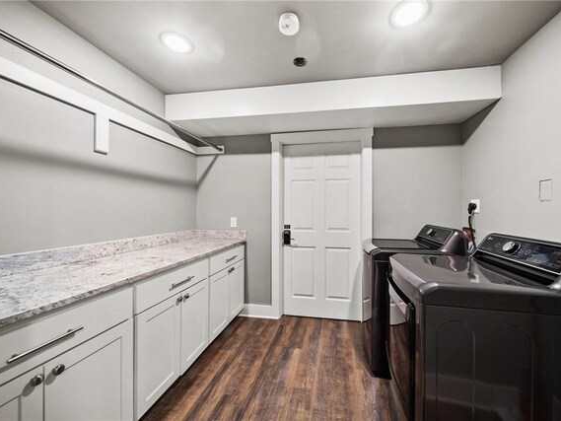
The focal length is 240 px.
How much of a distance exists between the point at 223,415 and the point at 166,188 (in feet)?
6.38

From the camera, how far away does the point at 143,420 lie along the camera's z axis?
4.89 feet

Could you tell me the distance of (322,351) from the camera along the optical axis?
2.12m

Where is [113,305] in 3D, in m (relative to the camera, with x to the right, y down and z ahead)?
(-0.78, 0.45, 1.20)

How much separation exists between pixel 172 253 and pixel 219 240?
0.86 metres

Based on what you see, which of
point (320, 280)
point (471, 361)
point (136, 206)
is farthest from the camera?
point (320, 280)

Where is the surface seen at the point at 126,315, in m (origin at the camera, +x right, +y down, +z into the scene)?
(-0.77, 0.53, 1.27)

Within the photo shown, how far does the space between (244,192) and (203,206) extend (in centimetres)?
54

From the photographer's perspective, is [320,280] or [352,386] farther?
[320,280]

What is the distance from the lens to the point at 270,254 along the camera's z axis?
283 cm

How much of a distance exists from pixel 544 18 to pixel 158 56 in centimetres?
248

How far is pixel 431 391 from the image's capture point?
2.86 feet

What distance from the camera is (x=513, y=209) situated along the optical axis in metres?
1.61

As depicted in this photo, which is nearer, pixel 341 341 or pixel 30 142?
pixel 30 142

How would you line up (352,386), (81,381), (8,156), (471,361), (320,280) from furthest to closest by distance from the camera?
(320,280) > (352,386) > (8,156) > (81,381) > (471,361)

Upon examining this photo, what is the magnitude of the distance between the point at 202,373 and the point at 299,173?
210 centimetres

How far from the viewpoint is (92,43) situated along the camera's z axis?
1.75 meters

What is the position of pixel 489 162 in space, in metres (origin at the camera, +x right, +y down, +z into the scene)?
(1.70, -0.39, 1.88)

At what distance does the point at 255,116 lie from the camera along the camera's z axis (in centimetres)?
226

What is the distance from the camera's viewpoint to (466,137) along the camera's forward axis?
2.25 metres

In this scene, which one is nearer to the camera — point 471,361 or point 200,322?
point 471,361

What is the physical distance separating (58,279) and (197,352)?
43.0 inches

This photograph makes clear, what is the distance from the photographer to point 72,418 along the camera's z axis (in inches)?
40.4
